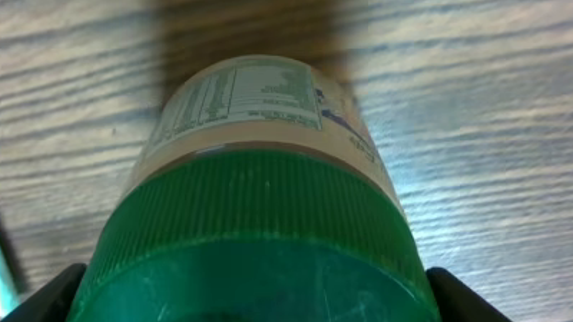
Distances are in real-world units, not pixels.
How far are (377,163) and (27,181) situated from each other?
4.91 inches

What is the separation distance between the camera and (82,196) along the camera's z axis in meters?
0.164

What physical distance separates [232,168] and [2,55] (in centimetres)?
10.4

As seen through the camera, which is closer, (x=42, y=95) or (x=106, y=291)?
(x=106, y=291)

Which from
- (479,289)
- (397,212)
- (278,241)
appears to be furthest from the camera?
(479,289)

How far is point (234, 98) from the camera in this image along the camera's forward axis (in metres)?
0.101

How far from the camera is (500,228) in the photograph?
6.73 inches

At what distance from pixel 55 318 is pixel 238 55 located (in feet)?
0.290

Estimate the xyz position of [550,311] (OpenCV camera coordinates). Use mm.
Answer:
(105, 59, 192)

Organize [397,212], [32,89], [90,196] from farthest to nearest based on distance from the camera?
[90,196] → [32,89] → [397,212]

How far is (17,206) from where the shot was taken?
6.52 inches

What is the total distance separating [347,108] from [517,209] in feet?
0.285

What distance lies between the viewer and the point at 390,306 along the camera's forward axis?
7.0 centimetres

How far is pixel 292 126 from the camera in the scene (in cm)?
9.1

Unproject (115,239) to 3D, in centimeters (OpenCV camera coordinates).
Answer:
(-2.8, 1.3, 7.6)

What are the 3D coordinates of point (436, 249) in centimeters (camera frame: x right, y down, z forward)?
(5.5, 3.2, 17.6)

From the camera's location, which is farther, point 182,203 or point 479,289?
point 479,289

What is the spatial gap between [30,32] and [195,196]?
0.319ft

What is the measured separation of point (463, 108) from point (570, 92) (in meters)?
0.033

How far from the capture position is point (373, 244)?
0.235 ft

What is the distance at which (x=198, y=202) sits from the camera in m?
0.073

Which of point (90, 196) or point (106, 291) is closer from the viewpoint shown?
point (106, 291)

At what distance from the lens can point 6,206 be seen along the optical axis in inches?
6.53
